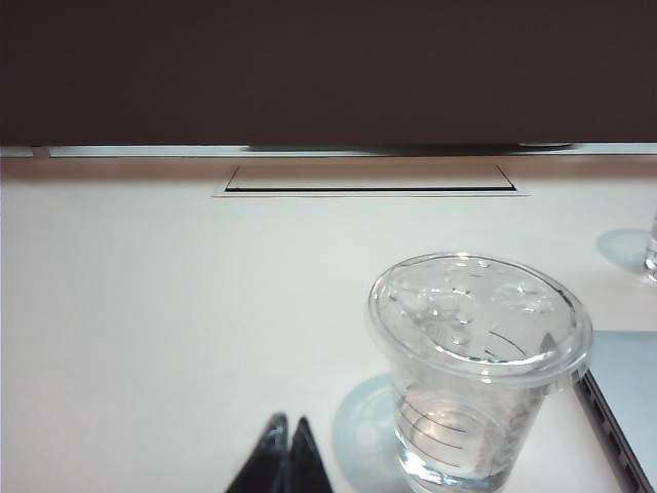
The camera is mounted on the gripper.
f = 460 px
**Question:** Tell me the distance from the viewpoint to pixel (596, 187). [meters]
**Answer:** Close to 0.611 meters.

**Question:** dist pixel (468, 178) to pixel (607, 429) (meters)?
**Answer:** Best guess: 0.431 meters.

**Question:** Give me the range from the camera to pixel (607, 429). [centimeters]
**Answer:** About 26.7 centimeters from the camera.

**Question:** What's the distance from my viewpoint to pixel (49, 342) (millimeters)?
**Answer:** I'd estimate 357 millimeters.

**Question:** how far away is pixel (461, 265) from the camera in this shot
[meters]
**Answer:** The camera is 0.233 meters from pixel (461, 265).

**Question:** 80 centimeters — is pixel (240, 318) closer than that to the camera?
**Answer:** Yes.

